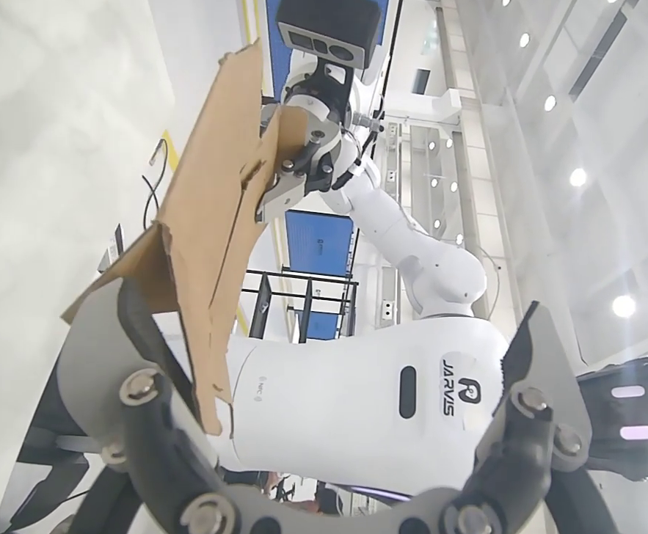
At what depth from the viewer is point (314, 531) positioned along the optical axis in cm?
5.5

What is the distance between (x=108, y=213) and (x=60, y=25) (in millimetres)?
228

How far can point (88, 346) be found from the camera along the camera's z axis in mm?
88

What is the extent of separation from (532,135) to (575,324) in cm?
274.9

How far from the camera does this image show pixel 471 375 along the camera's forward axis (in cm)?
43.9

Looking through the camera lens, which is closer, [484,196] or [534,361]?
[534,361]

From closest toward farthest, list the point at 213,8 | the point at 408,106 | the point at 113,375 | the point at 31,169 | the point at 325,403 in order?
1. the point at 113,375
2. the point at 31,169
3. the point at 325,403
4. the point at 213,8
5. the point at 408,106

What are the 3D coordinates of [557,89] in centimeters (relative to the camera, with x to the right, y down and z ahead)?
(308.0, -235.5, 446.1)

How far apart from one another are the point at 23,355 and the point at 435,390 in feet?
1.56

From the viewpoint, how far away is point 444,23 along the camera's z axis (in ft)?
20.30

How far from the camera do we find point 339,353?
1.761 ft

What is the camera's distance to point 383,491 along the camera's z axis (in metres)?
0.44

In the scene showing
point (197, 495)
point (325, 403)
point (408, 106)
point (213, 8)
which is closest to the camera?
point (197, 495)

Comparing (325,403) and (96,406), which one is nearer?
(96,406)

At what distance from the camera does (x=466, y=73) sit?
6.00 metres

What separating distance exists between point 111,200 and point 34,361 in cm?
24.0

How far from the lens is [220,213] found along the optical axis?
6.43 inches

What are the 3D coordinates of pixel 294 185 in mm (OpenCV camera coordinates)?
(-22, -63, 276)

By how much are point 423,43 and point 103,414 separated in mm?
7293

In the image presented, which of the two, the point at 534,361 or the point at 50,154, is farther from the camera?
the point at 50,154

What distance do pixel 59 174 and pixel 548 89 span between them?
596.3 centimetres

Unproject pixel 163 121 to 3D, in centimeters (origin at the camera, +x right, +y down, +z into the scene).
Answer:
(-28.5, -25.8, 64.5)

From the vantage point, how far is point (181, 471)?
2.65 inches
